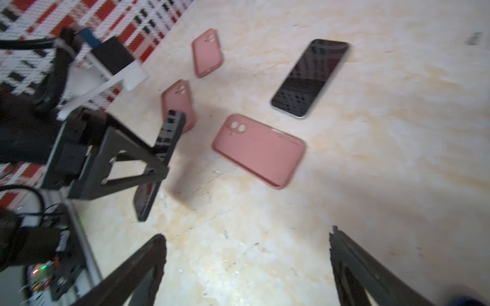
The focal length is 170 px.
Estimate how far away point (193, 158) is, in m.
0.319
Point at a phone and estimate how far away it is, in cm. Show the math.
Location: (295, 97)
Endpoints: (285, 112), (333, 41)
Apparent span = sqrt((333 - 285)**2 + (112 - 41)**2) = 86 px
Actual span ~ 14.5 cm
Depth = focal length * actual span / apparent span = 170 * 14.5 / 86 = 28.7 cm
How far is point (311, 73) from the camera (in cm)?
28.4
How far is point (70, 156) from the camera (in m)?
0.153
